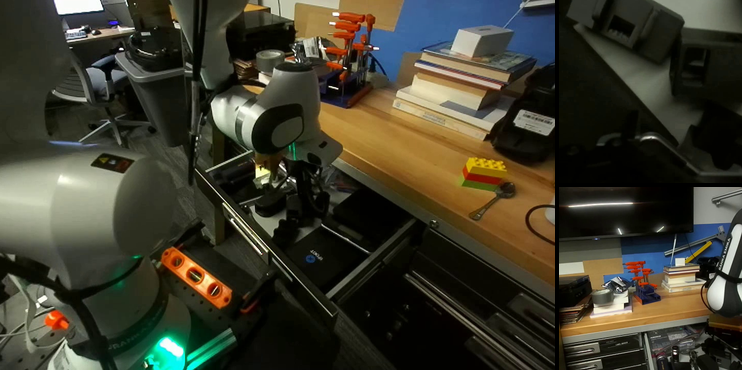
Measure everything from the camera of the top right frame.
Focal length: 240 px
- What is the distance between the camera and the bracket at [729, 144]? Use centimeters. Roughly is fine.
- 21 cm
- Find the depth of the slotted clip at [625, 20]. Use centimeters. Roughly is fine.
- 18 cm
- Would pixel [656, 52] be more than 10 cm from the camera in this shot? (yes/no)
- Yes
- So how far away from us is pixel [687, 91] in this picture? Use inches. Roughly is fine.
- 7 in
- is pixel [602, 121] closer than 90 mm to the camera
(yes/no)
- No
